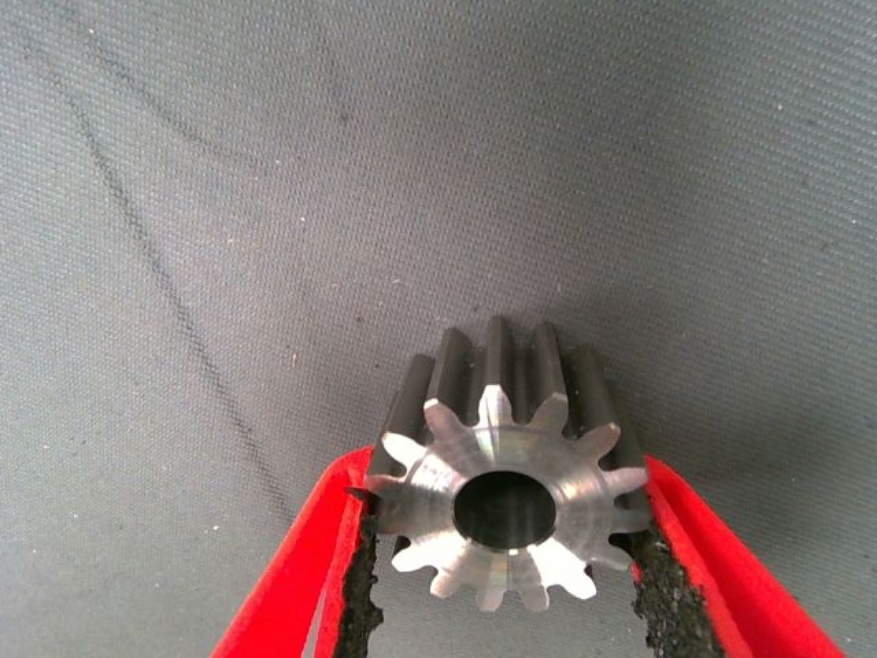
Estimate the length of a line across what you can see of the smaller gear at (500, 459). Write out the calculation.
Actual size ≈ 4.5 cm
Opposite edges: (467, 339), (543, 610)
Size in pixels = √((543 − 467)² + (610 − 339)²) = 281 px
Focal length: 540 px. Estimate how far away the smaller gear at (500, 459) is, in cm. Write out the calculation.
Depth = focal length × actual size ÷ size in pixels = 540 × 4.5 ÷ 281 = 8.6 cm
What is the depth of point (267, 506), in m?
0.12
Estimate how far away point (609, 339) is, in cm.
9.5
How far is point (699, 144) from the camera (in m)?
0.08
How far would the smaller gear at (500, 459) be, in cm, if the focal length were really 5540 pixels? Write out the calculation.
Depth = focal length × actual size ÷ size in pixels = 5540 × 4.5 ÷ 281 = 88.7 cm
